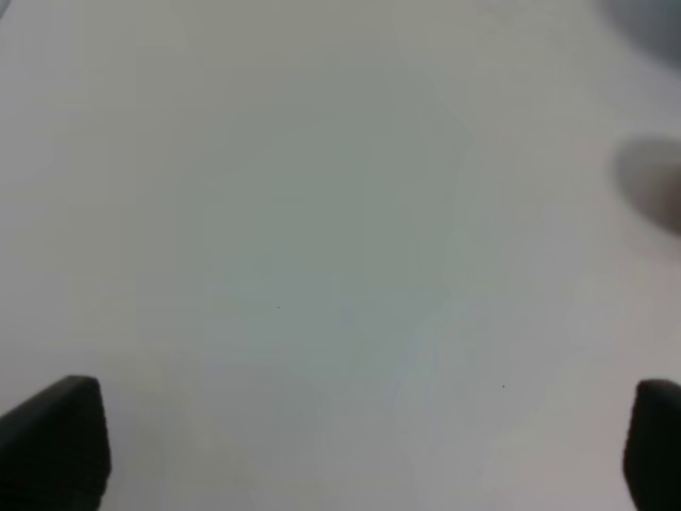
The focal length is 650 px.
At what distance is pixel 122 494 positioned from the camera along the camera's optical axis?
0.306 m

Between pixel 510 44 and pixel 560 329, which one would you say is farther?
pixel 510 44

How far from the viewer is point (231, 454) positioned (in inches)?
12.58

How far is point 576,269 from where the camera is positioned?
39.3 cm

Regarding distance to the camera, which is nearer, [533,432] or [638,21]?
[533,432]

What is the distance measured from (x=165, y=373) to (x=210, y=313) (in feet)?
0.132

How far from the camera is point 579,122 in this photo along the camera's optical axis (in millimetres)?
461

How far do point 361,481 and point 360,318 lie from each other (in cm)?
8.8

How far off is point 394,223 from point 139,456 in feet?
0.642

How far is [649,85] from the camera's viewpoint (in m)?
0.487

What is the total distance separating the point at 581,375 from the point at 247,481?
0.186m

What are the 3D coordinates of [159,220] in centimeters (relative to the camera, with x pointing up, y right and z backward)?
(1.9, -10.9, -39.3)

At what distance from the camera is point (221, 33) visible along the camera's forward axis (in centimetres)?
49.0

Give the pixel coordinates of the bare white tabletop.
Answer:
(320, 235)

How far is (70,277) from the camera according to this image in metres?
0.369

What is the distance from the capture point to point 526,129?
45.5cm

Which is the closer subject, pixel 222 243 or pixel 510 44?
pixel 222 243

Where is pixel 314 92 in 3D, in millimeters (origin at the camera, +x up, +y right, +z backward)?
(114, -18, -463)
